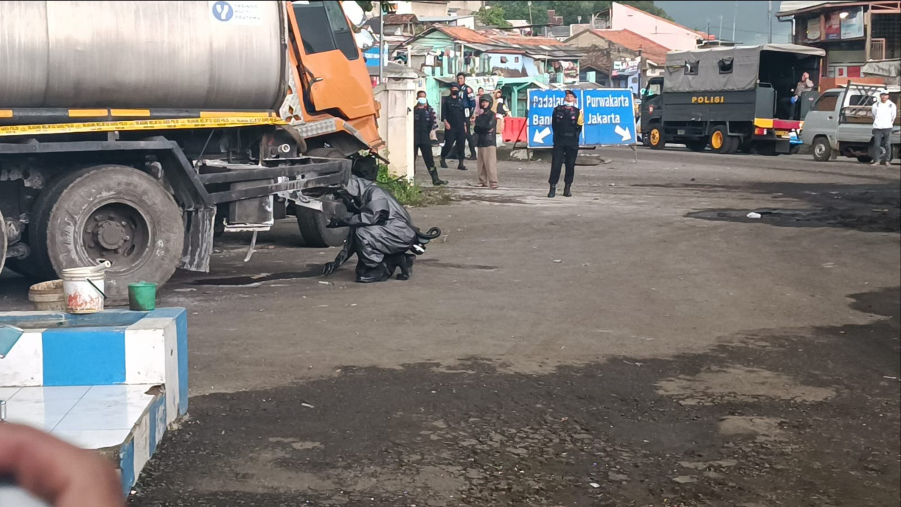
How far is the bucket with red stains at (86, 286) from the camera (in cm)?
532.0
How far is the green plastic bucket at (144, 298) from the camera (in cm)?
546.5
